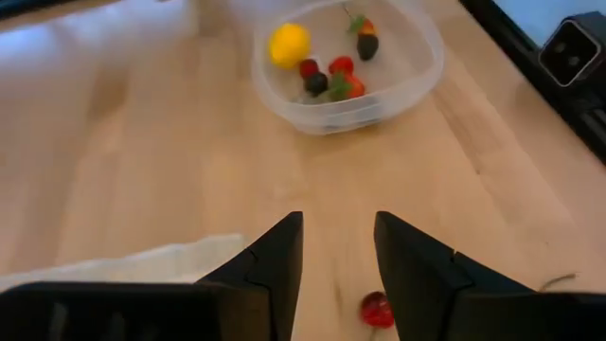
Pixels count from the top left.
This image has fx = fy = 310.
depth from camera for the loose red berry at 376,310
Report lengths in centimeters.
20.2 cm
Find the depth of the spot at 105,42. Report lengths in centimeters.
42.6 cm
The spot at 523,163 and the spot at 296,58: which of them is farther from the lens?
the spot at 296,58
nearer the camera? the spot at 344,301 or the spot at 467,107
the spot at 344,301
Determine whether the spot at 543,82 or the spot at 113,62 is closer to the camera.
the spot at 543,82
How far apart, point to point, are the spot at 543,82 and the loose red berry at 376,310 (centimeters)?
26.8 cm
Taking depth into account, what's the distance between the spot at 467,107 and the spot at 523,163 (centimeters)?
7.2 cm
